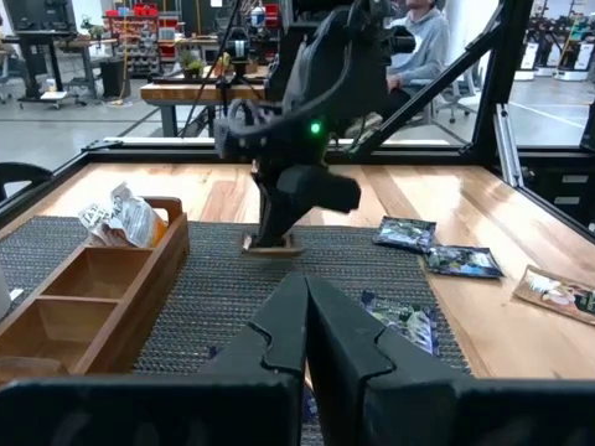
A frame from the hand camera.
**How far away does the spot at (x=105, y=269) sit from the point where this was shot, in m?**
0.354 meters

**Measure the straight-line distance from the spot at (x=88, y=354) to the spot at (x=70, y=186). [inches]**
18.7 inches

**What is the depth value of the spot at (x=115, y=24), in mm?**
3752 millimeters

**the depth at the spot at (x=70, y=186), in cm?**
62.8 centimeters

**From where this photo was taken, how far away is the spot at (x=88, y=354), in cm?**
24.2 centimeters

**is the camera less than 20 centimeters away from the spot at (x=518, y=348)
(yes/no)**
no

